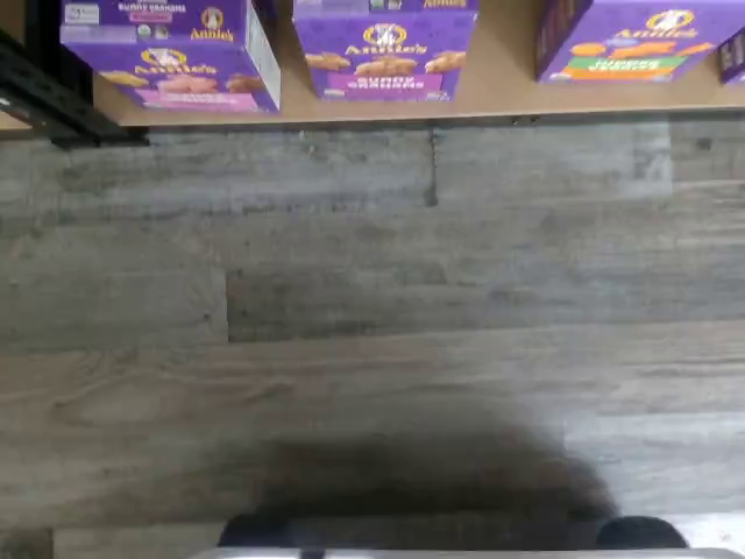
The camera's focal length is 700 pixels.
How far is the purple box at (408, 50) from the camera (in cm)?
58.4
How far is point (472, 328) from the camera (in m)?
0.779
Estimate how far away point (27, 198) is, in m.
0.794
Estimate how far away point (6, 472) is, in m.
0.780
